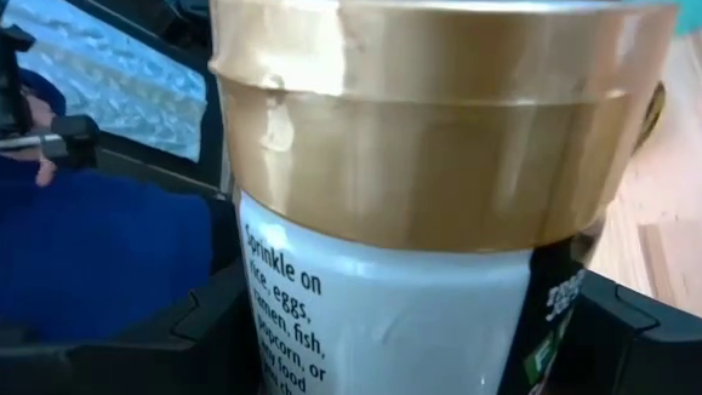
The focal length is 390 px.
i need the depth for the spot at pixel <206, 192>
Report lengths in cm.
around 229.1 centimetres
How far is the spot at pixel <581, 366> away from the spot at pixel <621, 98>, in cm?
around 5.3 centimetres
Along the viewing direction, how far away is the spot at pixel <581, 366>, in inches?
around 2.7 inches
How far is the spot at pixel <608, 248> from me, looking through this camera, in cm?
around 25.3 centimetres
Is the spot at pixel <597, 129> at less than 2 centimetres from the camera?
no
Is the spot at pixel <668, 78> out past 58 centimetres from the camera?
no
